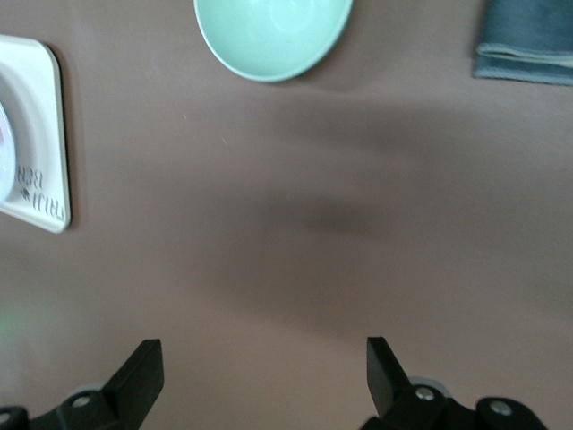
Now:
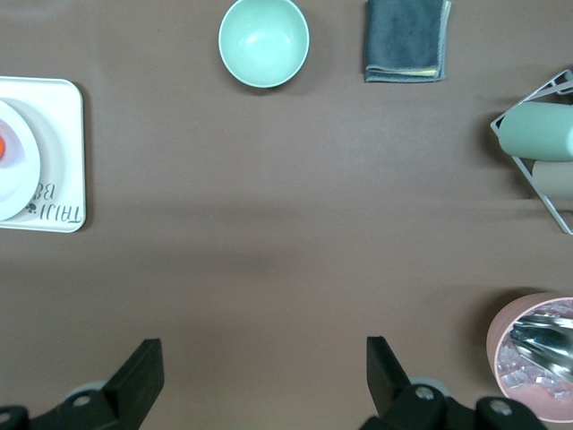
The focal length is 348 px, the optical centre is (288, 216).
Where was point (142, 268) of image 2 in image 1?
[125, 289]
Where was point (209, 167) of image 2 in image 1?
[198, 185]
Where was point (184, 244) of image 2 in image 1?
[168, 276]
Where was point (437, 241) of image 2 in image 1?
[553, 398]
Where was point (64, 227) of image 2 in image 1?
[52, 222]
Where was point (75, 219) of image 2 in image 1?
[61, 216]
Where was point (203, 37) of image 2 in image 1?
out of view
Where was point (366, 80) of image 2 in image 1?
[476, 73]
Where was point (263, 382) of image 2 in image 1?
out of view
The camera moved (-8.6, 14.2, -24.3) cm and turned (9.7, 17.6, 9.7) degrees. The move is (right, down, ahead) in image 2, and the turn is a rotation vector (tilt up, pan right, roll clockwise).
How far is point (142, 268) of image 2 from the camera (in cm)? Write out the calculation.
In image 1: (125, 289)
Lens distortion: small
With the camera's turn undone = (125, 289) rotated by (-9.7, -17.6, -9.7) degrees = (-24, 426)
Shift in x = -24 - 142 = -166 px
Pixels from centre = -24 - 288 = -312 px
Depth = (focal length * move right - pixels from centre * move ahead) / shift = (348 * (-8.6) - (-312) * (-24.3)) / (-166) = (-2992.8 - 7581.6) / (-166) = -10574.4 / (-166) = 63.7 cm
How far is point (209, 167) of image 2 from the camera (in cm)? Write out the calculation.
In image 1: (198, 185)
Lens distortion: small
With the camera's turn undone = (198, 185) rotated by (-9.7, -17.6, -9.7) degrees = (70, 272)
Shift in x = 70 - 209 = -139 px
Pixels from centre = 70 - 288 = -218 px
Depth = (focal length * move right - pixels from centre * move ahead) / shift = (348 * (-8.6) - (-218) * (-24.3)) / (-139) = (-2992.8 - 5297.4) / (-139) = -8290.2 / (-139) = 59.6 cm
